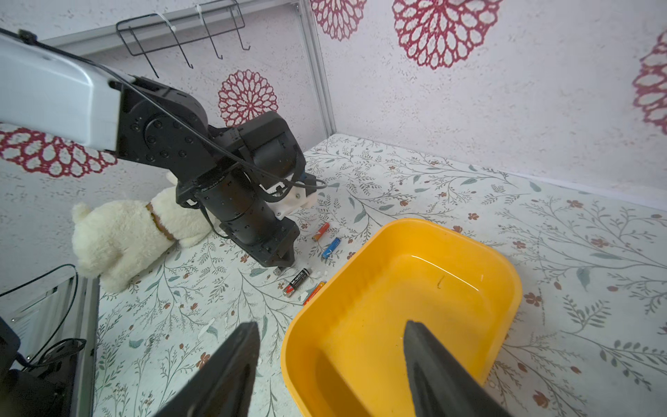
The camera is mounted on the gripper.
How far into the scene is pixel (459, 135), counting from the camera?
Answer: approximately 52.6 cm
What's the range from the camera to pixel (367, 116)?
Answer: approximately 69.7 cm
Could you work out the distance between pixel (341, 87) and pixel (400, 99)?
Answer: approximately 21.2 cm
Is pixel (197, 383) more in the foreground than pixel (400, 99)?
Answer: yes
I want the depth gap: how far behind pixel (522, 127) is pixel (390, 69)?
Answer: approximately 13.6 cm
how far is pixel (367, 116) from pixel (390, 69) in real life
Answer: approximately 14.7 cm
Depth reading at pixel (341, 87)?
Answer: approximately 71.9 cm
